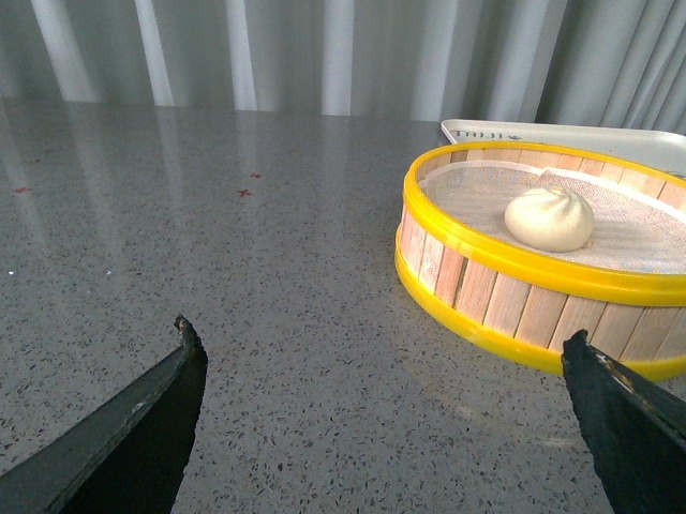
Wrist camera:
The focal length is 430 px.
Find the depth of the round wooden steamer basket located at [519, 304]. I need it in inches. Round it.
9 inches
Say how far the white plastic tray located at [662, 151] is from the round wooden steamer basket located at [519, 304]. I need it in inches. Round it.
24 inches
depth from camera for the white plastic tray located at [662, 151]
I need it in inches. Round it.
26 inches
